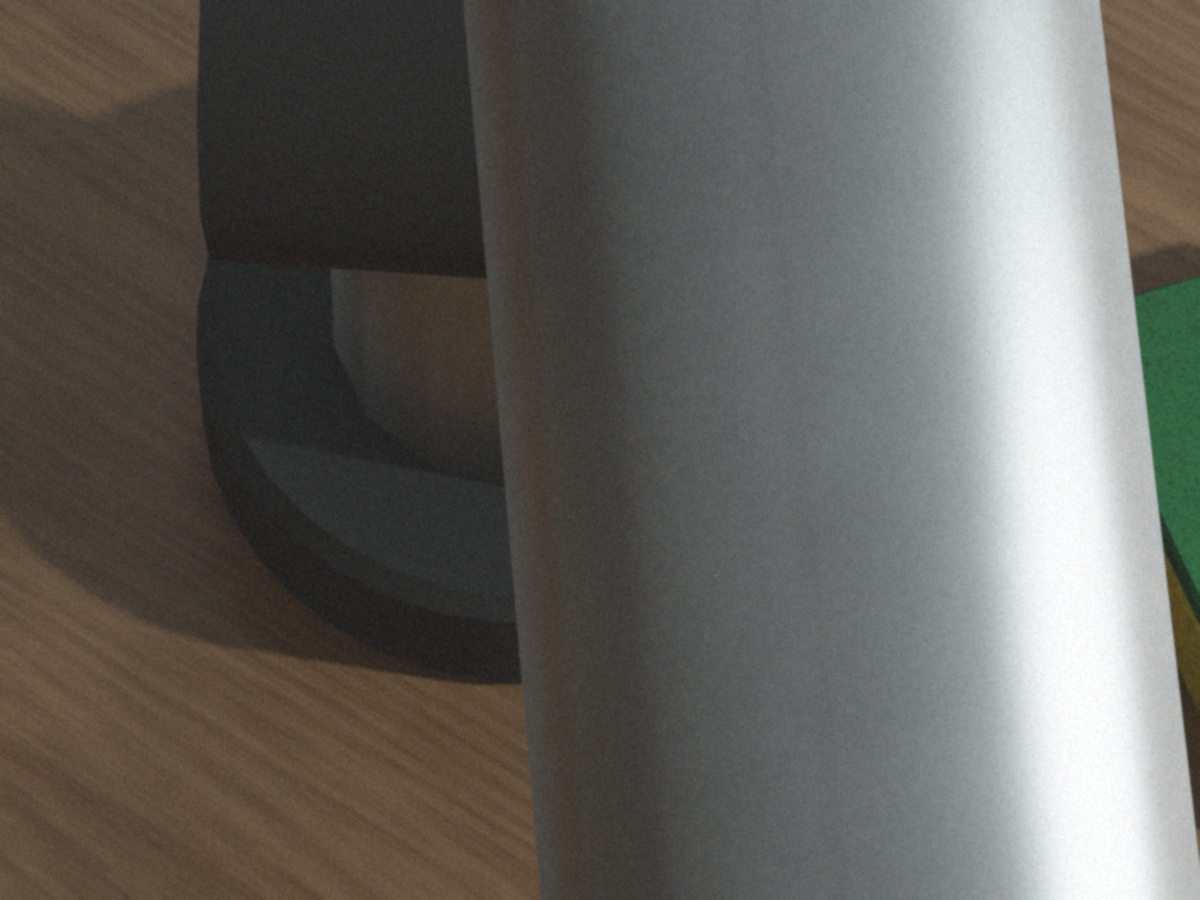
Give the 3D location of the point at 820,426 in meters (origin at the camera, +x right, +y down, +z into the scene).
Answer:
(0.025, -0.003, 0.457)

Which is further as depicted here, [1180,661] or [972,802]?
[1180,661]

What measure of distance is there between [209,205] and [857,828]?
28.4cm

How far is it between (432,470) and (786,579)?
361mm

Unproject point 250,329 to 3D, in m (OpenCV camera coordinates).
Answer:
(-0.072, -0.025, 0.826)

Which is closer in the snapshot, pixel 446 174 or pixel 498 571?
pixel 446 174

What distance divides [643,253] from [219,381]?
363 mm

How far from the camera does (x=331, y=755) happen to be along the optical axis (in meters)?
0.819

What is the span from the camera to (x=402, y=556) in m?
0.802

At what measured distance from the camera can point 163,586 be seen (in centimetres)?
83.6

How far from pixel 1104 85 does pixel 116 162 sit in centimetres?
43.1

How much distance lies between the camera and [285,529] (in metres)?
0.808

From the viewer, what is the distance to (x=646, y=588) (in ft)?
1.519

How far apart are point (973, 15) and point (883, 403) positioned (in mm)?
49

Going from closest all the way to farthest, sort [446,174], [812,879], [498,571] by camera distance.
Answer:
[812,879] < [446,174] < [498,571]

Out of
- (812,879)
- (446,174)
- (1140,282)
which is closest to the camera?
(812,879)

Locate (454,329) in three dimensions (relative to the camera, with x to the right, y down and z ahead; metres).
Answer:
(-0.028, -0.023, 0.762)

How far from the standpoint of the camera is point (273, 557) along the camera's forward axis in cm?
82.6

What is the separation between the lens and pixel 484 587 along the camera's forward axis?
79.9cm

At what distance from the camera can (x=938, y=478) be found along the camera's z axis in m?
0.458

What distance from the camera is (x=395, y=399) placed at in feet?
2.627

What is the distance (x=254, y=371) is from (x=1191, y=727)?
0.206 metres
